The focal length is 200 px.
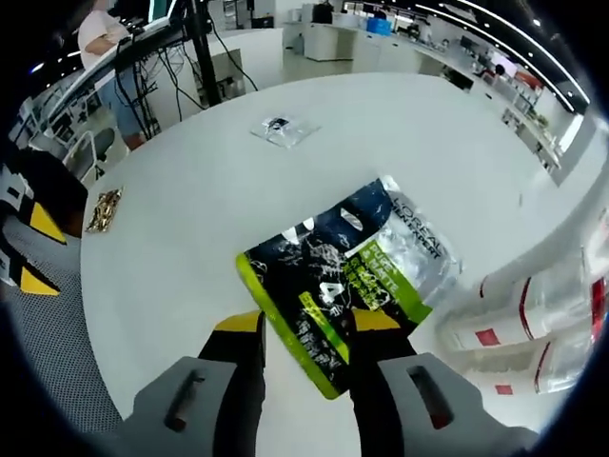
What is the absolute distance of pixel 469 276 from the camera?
135 mm

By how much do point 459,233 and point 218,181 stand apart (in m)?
0.24

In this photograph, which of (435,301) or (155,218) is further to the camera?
(155,218)

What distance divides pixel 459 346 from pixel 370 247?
0.347 feet

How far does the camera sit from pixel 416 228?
15.6 centimetres

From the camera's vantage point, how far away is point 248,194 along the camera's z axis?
0.17 m

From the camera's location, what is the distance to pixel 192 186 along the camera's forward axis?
0.578ft

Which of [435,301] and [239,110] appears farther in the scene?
[239,110]

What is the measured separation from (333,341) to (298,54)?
13.956 ft

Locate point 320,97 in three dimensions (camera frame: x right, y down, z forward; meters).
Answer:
(0.022, -0.201, 0.274)

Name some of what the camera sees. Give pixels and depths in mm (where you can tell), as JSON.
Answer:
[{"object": "white round table", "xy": [209, 181], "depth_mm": 179}, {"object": "small clear sachet", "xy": [283, 129]}]

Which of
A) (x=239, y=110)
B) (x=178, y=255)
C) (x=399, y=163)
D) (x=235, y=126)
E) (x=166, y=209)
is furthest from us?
(x=239, y=110)

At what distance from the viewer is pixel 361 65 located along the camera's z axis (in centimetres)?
203.5

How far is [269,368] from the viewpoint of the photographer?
103 mm

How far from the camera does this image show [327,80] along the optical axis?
323mm

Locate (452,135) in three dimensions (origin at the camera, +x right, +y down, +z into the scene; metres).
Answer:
(0.252, -0.152, 0.254)

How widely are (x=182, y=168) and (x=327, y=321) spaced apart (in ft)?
0.69

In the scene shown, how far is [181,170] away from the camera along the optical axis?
187 millimetres
